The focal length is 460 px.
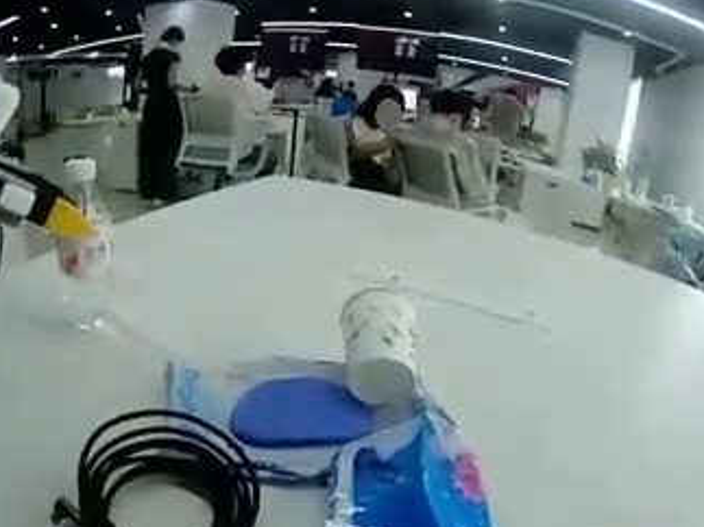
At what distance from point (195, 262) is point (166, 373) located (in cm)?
28.2

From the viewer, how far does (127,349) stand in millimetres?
405

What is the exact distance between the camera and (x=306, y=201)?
1.052m

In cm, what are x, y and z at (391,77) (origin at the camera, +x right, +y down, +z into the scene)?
(29.5, -140.1, 323.2)

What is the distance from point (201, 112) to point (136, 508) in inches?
121.17

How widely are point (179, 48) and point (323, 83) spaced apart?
1214mm

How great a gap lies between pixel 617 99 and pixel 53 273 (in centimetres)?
589.4

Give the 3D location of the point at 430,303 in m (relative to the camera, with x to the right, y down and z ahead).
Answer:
(0.102, 0.051, 0.595)

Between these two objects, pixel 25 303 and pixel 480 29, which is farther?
pixel 480 29

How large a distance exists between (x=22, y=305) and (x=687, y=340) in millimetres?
1003

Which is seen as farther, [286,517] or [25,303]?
[25,303]

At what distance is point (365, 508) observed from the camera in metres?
0.251

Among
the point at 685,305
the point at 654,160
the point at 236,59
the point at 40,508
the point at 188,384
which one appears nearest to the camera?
the point at 40,508

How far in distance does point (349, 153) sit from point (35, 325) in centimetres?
232.5

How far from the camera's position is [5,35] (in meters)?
4.226

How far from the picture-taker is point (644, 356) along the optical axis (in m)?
0.548

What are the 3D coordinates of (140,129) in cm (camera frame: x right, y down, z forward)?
(-173.8, -120.6, 350.4)

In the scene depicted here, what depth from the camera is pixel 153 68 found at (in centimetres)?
329.0

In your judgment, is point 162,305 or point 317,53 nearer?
point 162,305

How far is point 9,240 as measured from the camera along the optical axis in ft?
5.559

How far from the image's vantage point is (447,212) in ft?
3.787

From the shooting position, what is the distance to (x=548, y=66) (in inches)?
195.71

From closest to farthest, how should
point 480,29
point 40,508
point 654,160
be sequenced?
point 40,508 < point 654,160 < point 480,29
